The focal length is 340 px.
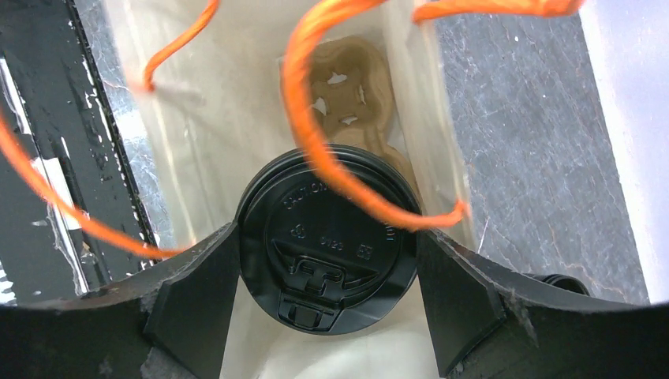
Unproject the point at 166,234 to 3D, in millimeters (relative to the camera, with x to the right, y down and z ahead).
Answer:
(-171, 45, 349)

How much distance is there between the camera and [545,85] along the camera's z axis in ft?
1.74

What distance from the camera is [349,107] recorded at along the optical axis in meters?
0.38

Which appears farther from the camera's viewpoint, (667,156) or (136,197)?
(667,156)

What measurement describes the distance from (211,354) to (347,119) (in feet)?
1.00

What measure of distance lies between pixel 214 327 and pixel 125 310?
51 mm

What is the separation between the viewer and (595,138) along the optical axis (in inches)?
22.19

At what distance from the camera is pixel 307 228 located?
146mm

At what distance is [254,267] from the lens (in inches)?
5.81

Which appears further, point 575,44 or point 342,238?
point 575,44

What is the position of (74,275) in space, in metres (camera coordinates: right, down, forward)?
(-0.244, 0.080, 0.319)

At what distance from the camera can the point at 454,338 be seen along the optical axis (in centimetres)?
10.0

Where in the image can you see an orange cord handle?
(293, 87)

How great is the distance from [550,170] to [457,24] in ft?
0.87

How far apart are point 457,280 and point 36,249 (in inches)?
14.76

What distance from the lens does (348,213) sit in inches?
5.74

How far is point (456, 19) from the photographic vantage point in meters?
0.48

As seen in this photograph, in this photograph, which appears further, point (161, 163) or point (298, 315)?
point (161, 163)
